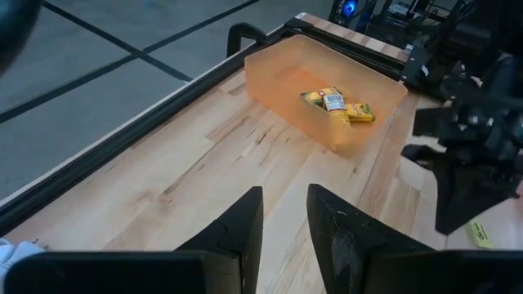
### Need to know: does aligning with the yellow eraser at (480, 236) require a leftward move of the jaws? Write 1 for yes and 0 for no.
0

### Distance from the jaw tips to the yellow eraser at (480, 236) along the approach axis?
roughly 20.8 centimeters

### According to the camera on the gripper, do we move up or down to point at the yellow eraser at (480, 236)?
down

